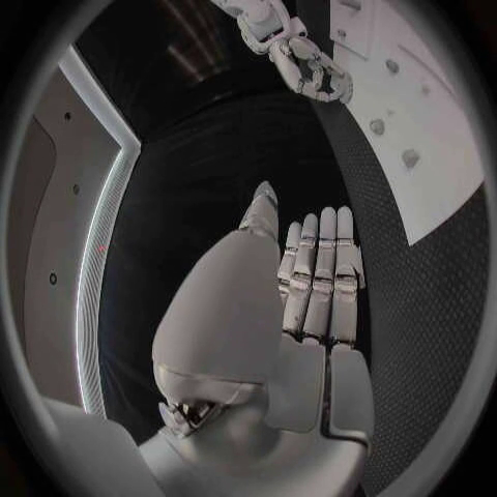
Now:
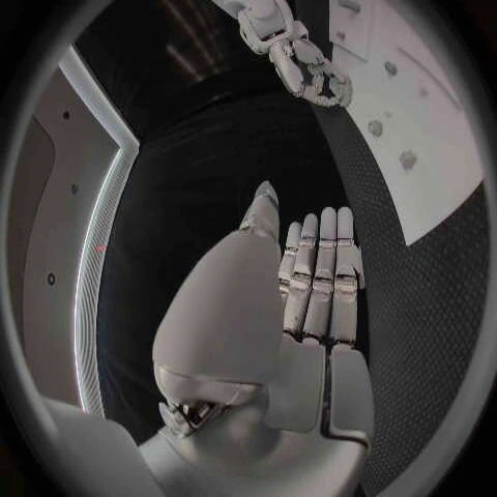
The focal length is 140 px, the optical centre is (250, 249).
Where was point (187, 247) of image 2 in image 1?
[188, 248]
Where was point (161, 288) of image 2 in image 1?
[161, 288]
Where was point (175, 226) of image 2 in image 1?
[176, 226]
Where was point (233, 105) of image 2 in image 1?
[234, 105]
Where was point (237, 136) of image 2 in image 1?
[238, 136]
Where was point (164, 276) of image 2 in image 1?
[165, 277]
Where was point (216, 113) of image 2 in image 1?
[217, 113]
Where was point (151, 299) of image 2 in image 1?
[152, 299]
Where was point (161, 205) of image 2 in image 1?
[162, 205]
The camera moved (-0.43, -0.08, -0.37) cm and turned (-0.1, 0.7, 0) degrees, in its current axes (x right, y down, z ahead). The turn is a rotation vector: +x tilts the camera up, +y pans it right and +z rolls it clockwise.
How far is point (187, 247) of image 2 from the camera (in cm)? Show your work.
Same point in image 1: (188, 248)
Lens distortion: small
Corrected for the turn = (188, 248) rotated by (0.1, -0.7, 0) degrees = (186, 248)
Shift in x = 186 - 187 = -1 px, too small to triangulate
Depth ≈ 75.1 cm
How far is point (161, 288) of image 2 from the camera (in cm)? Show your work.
Same point in image 1: (161, 288)
Lens distortion: too large to triangulate
Depth ≈ 72.3 cm
